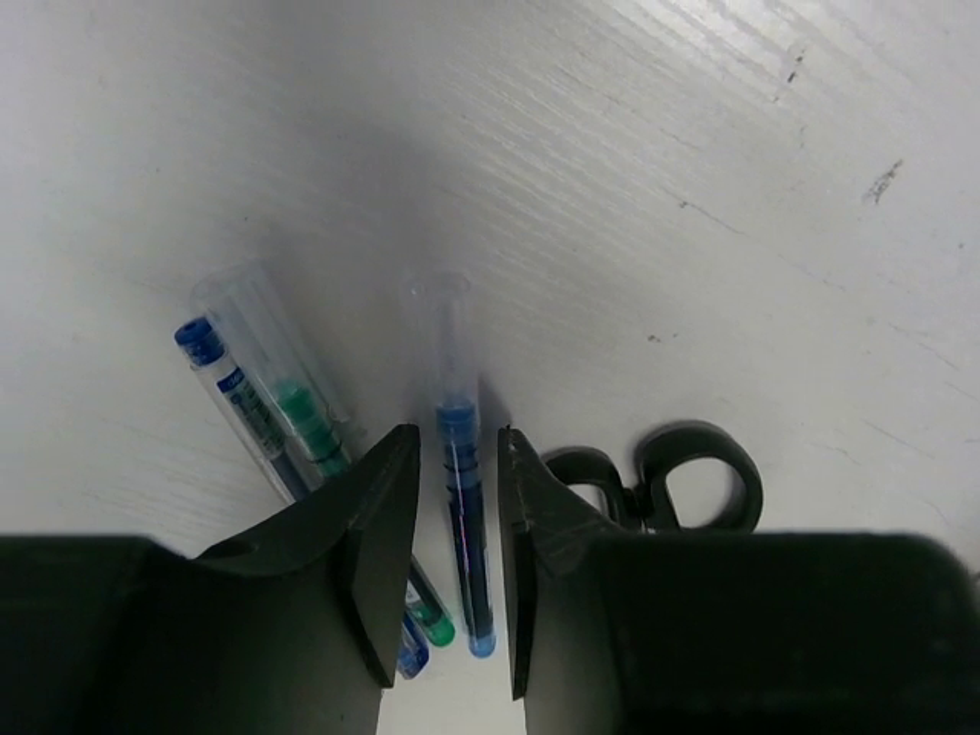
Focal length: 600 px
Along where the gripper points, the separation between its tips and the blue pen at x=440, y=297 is 0.013 meters.
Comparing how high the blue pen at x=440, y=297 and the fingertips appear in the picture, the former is higher.
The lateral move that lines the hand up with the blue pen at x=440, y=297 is 0.003 meters to the left.
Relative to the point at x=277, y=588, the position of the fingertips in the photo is higher.
